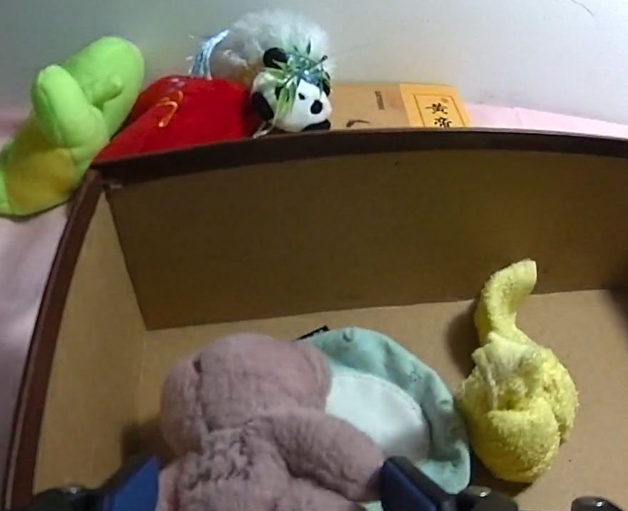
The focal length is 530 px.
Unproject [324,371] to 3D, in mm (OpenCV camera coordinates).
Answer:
(5, 48, 217)

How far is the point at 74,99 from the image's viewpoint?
333 mm

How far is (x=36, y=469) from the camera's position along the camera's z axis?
0.120m

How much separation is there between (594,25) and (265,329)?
43.0 centimetres

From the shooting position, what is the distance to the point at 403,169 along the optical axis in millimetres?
239

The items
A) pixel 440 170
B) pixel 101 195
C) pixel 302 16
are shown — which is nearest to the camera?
pixel 101 195

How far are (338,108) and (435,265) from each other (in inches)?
8.86

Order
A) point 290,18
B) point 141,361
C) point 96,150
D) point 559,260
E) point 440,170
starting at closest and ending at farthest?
point 440,170
point 141,361
point 559,260
point 96,150
point 290,18

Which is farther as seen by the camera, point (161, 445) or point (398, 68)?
point (398, 68)

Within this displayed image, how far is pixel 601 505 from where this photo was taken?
0.082m

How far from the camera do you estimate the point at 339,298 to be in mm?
286

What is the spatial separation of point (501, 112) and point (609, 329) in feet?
0.880

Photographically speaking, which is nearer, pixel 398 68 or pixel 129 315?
pixel 129 315

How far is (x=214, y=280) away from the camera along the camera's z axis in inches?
10.36

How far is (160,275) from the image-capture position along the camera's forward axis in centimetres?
25.5

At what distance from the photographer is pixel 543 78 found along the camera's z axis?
47.7cm

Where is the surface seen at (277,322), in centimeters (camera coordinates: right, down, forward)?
(-2.0, 3.6, 28.7)

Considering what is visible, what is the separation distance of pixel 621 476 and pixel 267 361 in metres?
0.189

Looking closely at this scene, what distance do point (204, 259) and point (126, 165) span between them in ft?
0.208

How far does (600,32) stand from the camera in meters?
0.437

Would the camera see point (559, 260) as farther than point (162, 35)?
No

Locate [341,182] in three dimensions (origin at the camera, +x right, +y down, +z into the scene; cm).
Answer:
(1.3, -3.3, 23.9)

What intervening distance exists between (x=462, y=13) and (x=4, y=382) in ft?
1.532
